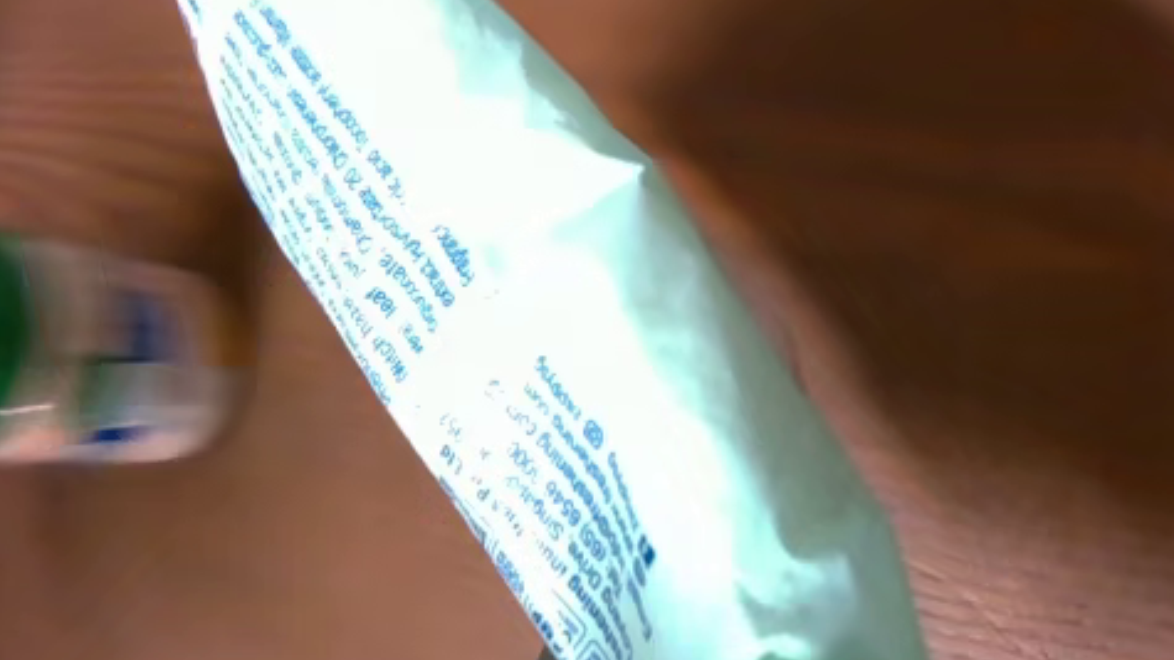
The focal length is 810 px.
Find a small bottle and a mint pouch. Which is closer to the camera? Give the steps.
Small bottle: pixel (45, 347), depth ~ 21.6 cm
Mint pouch: pixel (616, 431), depth ~ 6.9 cm
Comparison: 6.9 < 21.6
Closer: mint pouch
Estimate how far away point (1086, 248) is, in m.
0.146
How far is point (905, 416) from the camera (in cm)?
15.7
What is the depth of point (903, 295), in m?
0.161
